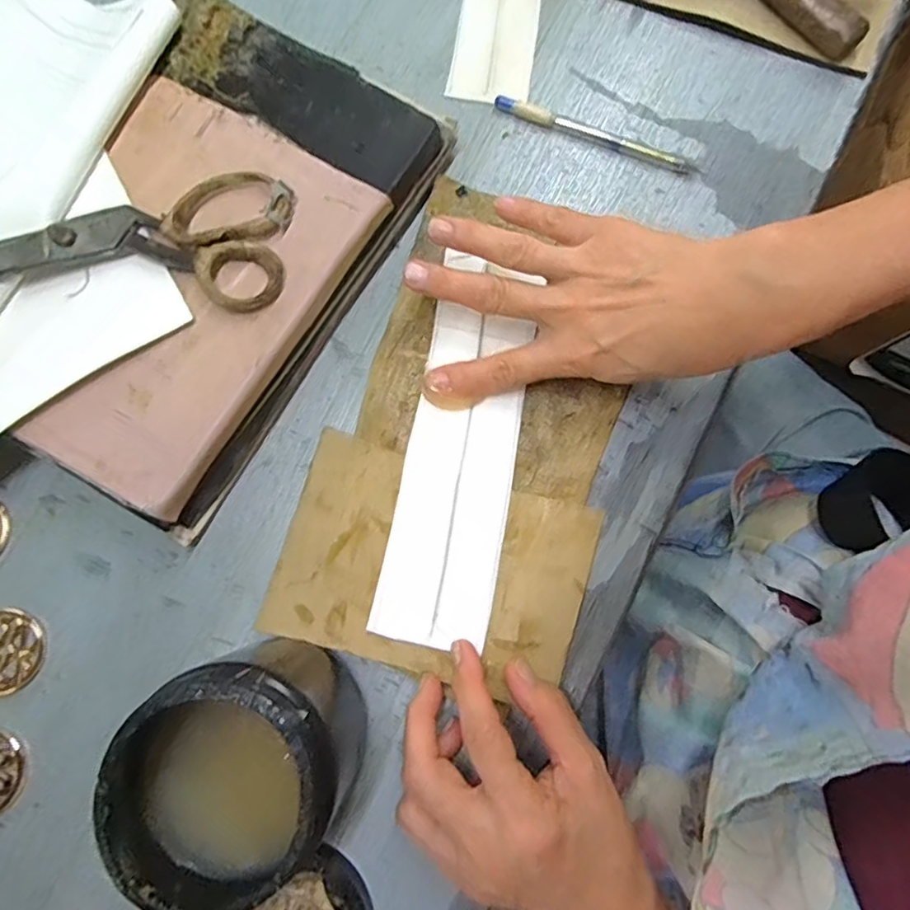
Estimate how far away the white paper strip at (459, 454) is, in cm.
34.1
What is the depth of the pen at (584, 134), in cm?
38.3
